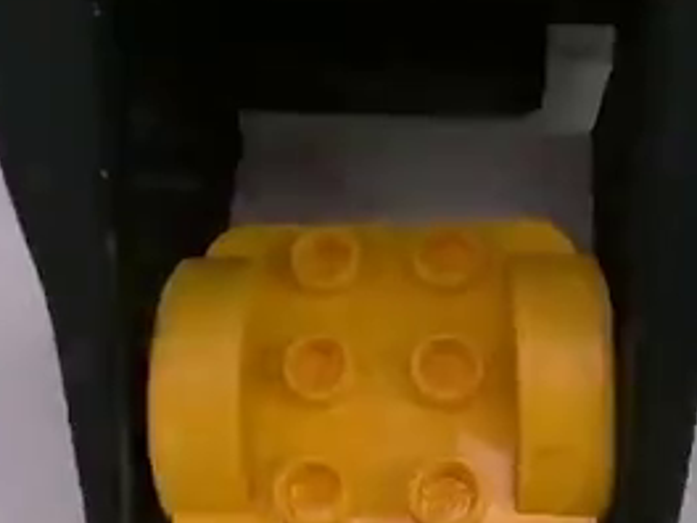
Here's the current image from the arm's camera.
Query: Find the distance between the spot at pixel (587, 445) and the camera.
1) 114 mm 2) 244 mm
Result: 1
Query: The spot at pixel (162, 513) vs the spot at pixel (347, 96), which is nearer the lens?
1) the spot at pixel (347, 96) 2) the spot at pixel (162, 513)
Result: 2
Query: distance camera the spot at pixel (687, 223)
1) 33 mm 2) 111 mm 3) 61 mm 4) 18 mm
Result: 2
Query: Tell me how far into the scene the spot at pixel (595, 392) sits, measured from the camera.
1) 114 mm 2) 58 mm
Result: 1
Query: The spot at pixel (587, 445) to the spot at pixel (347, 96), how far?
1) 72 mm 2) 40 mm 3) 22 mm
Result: 1
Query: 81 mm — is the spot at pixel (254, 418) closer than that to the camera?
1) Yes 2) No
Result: 2
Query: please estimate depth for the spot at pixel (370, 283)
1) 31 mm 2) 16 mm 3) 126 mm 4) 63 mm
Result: 3
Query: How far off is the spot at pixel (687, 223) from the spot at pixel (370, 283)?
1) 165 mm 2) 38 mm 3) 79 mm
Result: 2
